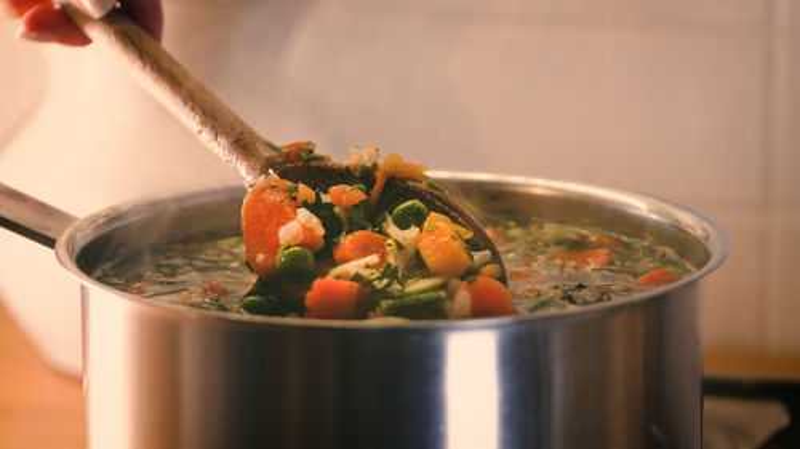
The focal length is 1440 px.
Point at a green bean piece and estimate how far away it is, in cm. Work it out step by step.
Location: (412, 301)
Edges: (381, 307), (447, 293)
Apparent size = √((447 - 381)² + (307 - 293)²) = 67 px
Actual size ≈ 1.7 cm
Depth = focal length · actual size / apparent size = 1440 · 1.7 / 67 = 36.5 cm
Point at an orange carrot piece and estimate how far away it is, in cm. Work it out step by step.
Location: (264, 224)
Edges: (258, 275), (272, 179)
Apparent size = √((272 - 258)² + (275 - 179)²) = 97 px
Actual size ≈ 2.9 cm
Depth = focal length · actual size / apparent size = 1440 · 2.9 / 97 = 43.1 cm
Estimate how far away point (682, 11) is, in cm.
60.0
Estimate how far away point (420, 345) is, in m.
0.337
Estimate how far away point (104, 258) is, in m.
0.450
